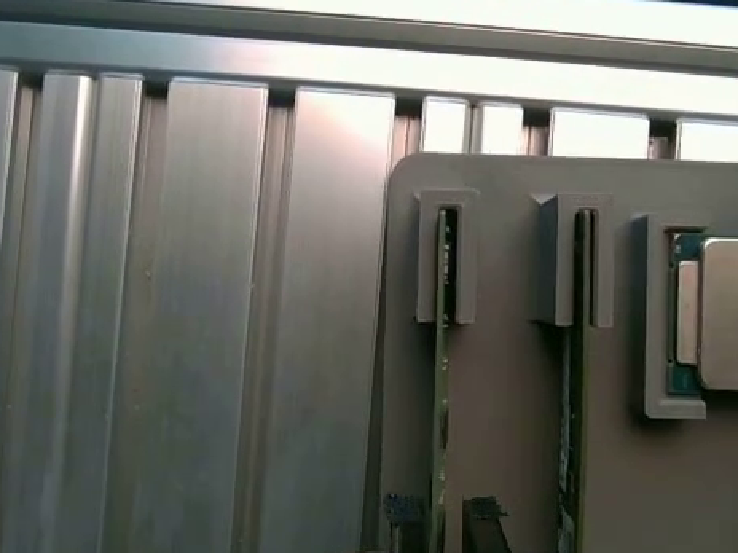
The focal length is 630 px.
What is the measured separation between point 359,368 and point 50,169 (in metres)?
0.115

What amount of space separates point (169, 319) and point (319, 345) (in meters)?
0.047

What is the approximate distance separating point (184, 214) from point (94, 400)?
0.064 m

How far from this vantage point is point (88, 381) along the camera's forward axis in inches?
7.87

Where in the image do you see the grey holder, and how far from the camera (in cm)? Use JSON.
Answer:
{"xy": [507, 410], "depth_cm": 18.3}

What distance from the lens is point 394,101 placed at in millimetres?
196

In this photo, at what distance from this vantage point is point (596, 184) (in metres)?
0.185

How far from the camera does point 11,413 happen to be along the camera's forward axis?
7.91 inches

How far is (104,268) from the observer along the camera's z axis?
0.658 ft

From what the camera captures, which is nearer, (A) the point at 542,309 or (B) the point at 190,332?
(A) the point at 542,309

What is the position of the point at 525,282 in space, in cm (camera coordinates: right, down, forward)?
(4.7, 0.2, 18.4)

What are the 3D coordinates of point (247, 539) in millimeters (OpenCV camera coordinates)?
(-37, 80, 194)

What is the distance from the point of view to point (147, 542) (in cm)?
19.7

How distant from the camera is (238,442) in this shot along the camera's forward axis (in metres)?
0.196

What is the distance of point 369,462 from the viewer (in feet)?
0.629

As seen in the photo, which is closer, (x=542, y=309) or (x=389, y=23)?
(x=542, y=309)

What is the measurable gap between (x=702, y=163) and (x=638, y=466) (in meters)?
0.093

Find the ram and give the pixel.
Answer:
(443, 392)
